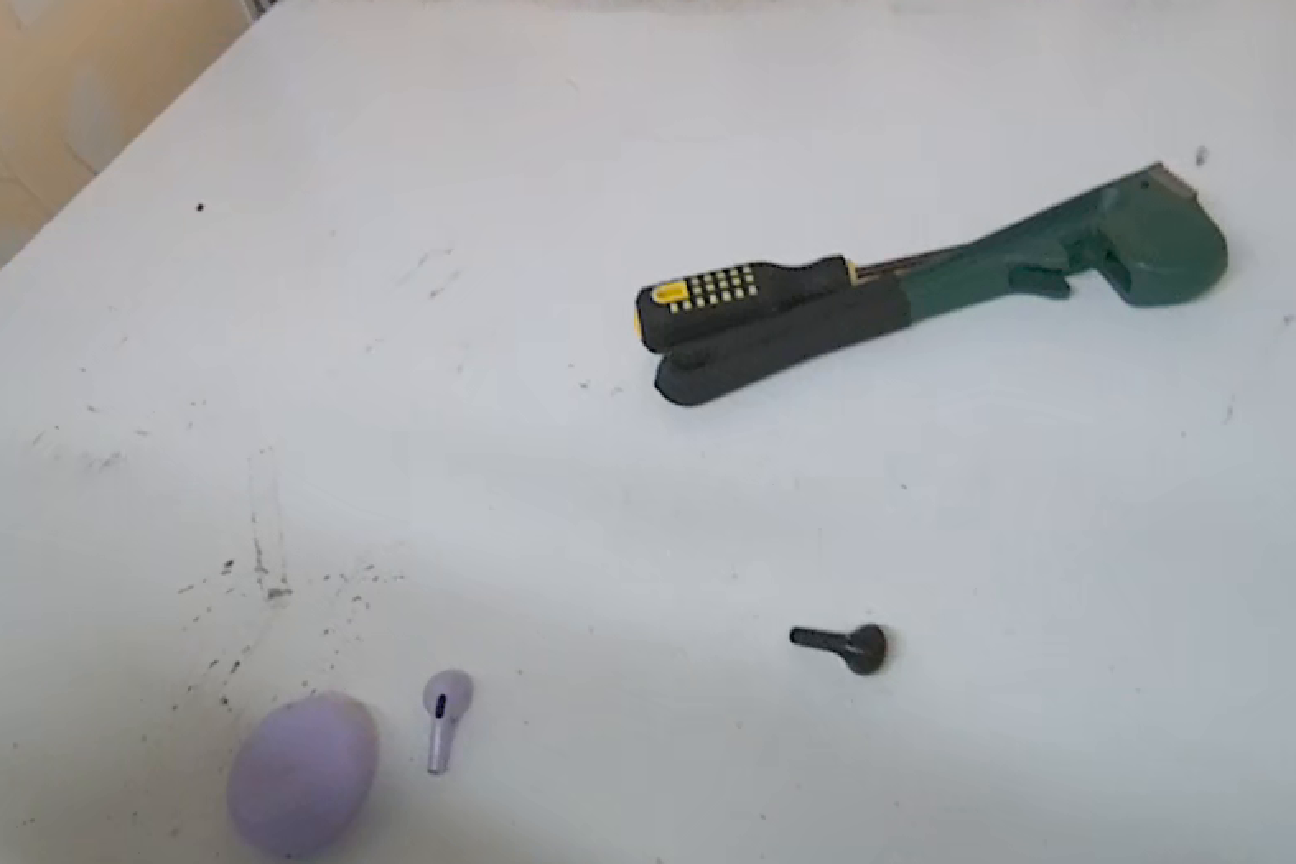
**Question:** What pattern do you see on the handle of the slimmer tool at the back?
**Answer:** Rows of small yellow squares

**Question:** Can I get the width of the lilac case at pixel <302, 775>?
**Answer:** Around 4.7 cm, I'd say.

**Question:** Depth of the lilac case at pixel <302, 775> from the viewer?
**Answer:** The camera is 36.8 cm from the lilac case at pixel <302, 775>.

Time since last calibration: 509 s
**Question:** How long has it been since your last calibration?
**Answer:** 509 s

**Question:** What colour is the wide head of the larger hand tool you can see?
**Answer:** Dark green

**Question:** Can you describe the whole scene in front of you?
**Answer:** I see a white, scuffed surface with a few items spread across it. Towards the back, a green and black hand tool lies against another tool with a black and yellow handle. Nearer to me are a rounded lilac case, a lilac earbud and a black earbud.

